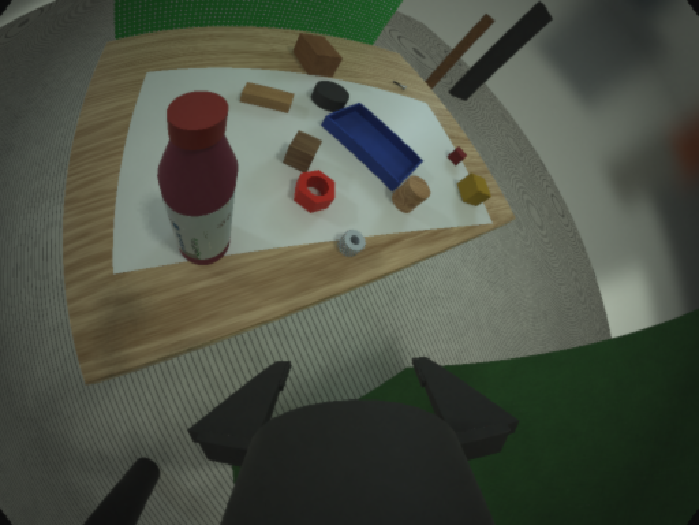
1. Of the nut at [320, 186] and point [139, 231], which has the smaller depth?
point [139, 231]
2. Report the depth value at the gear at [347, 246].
roughly 10 inches
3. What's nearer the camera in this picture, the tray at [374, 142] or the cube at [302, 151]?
the cube
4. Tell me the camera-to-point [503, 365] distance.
roughly 23 inches
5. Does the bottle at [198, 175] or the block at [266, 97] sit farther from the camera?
the block
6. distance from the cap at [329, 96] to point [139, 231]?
roughly 12 inches
